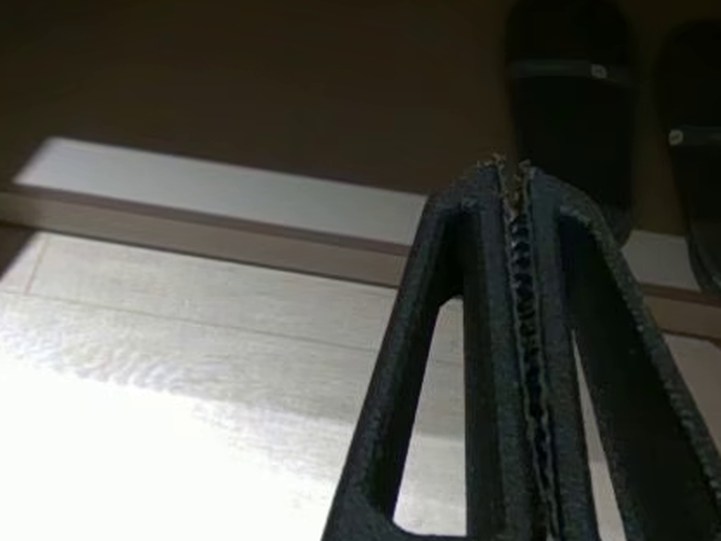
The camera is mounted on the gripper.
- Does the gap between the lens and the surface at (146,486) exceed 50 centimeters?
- Yep
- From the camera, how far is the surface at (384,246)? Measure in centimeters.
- 87.7 centimeters
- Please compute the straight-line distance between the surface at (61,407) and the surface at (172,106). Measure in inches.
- 10.4 inches
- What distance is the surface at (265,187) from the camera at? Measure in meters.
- 0.903 meters
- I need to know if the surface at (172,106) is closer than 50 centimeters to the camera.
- Nope
